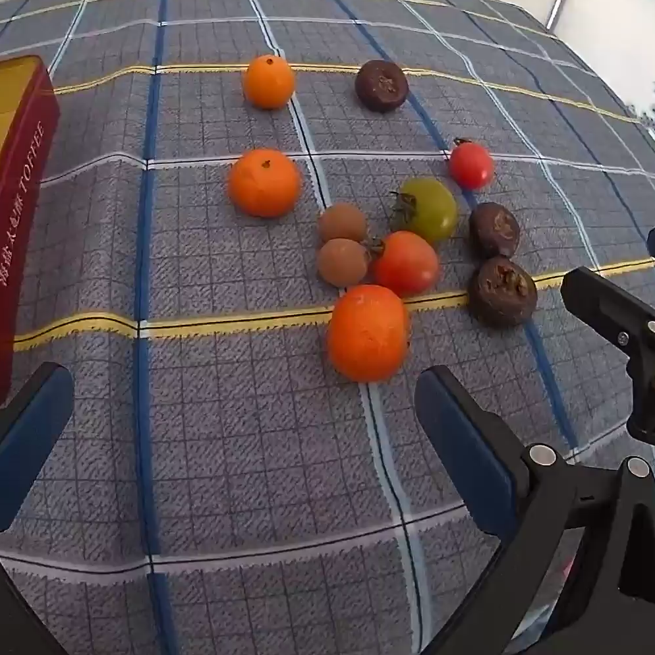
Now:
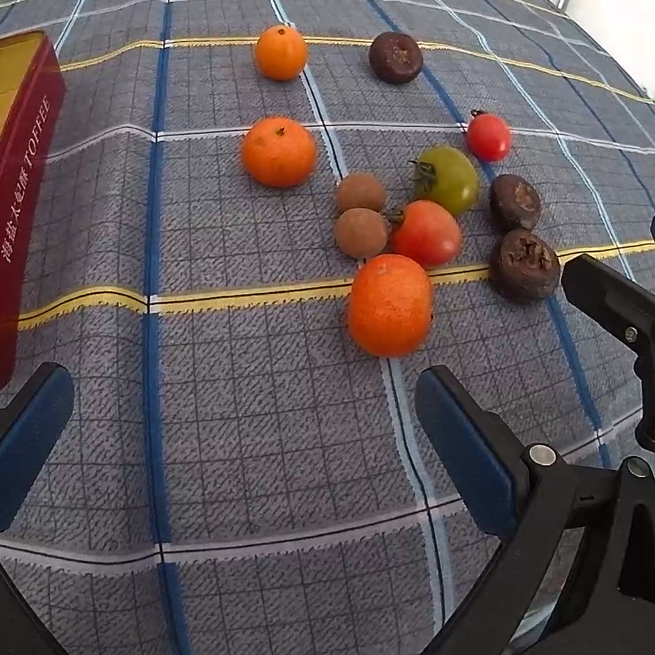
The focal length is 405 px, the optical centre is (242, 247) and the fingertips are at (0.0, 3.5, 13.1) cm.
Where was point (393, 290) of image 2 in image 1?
[371, 320]
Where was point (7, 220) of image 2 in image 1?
[3, 244]
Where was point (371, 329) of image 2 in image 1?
[349, 356]
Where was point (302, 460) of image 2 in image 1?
[284, 477]
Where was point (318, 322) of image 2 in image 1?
[300, 348]
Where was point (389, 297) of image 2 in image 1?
[366, 326]
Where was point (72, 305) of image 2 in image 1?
[65, 329]
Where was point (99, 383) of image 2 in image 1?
[92, 404]
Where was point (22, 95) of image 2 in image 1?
[18, 120]
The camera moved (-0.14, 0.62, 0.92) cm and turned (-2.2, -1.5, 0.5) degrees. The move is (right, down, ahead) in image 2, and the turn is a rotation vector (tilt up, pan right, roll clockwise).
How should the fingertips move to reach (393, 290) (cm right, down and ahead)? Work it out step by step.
Same point in image 1: (371, 320)
Lens distortion: too large to triangulate
Estimated depth ≈ 14.1 cm
Right of the camera ≈ 5.6 cm
Down from the camera ≈ 1.6 cm
Offset = (right, down, depth) − fingertips = (5.6, 1.6, 14.1) − (0.0, 3.5, 13.1) = (5.6, -1.9, 1.0) cm
Is that point where the fingertips would close? no
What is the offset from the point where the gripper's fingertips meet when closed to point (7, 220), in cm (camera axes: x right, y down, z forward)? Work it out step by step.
Same point in image 1: (3, 244)
Lens distortion: too large to triangulate
Estimated depth ≈ 17.3 cm
Right of the camera ≈ -11.4 cm
Down from the camera ≈ -1.3 cm
Offset = (right, down, depth) − fingertips = (-11.4, -1.3, 17.3) − (0.0, 3.5, 13.1) = (-11.4, -4.8, 4.2) cm
Is that point where the fingertips would close? no
